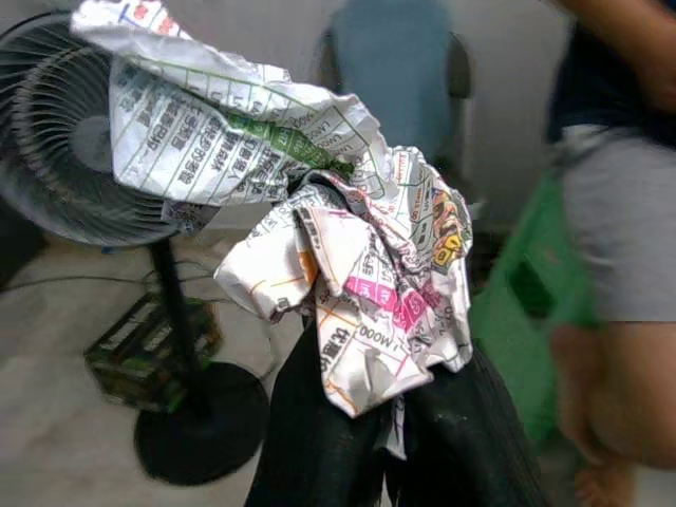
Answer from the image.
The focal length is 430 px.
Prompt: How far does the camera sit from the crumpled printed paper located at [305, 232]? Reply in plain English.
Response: Estimated at 2.7 in.

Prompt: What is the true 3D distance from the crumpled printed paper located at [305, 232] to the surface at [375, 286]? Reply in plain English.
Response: approx 0.5 in

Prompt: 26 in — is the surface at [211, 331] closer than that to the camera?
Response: No

